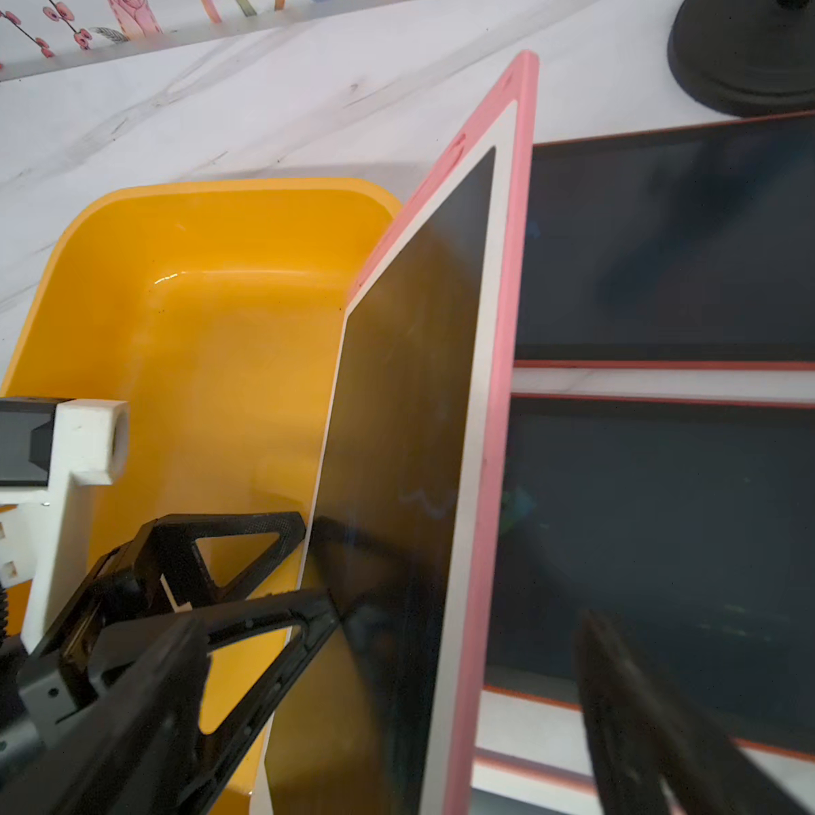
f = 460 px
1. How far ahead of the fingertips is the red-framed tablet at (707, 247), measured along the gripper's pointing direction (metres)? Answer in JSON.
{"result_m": 0.203}
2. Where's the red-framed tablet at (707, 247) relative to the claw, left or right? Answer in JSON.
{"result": "right"}
